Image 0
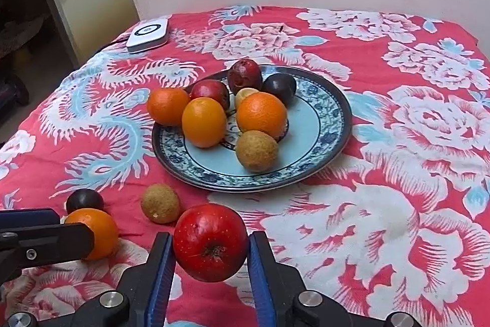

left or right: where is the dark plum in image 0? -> left
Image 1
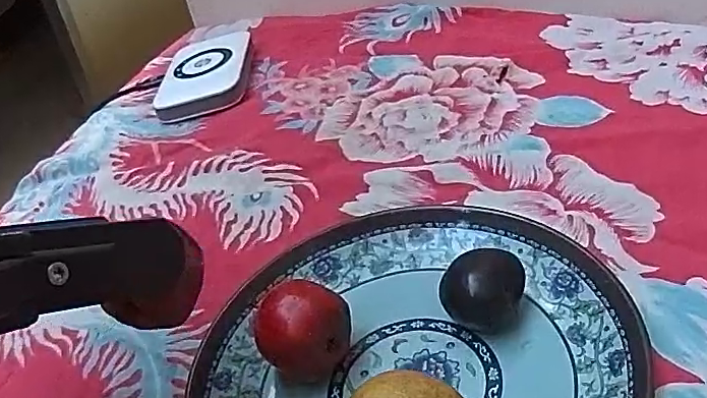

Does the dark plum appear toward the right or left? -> right
